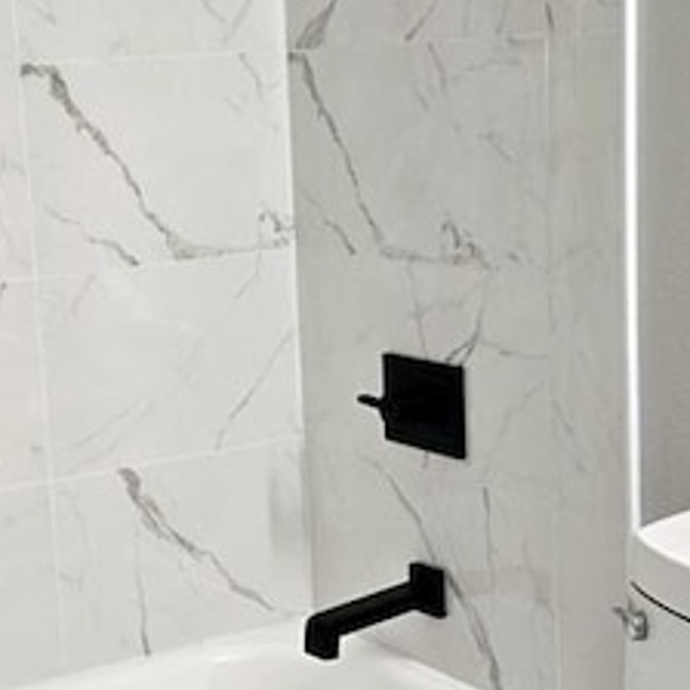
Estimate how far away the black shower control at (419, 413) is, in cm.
260.5
